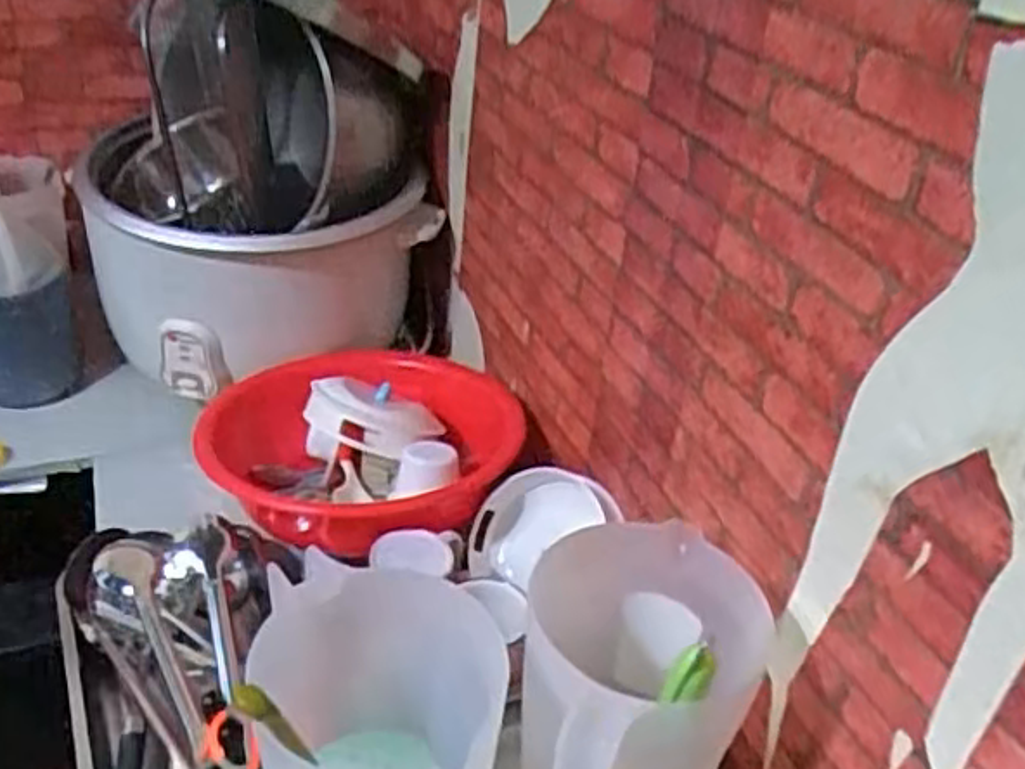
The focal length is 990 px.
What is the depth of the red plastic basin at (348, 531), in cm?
111.7
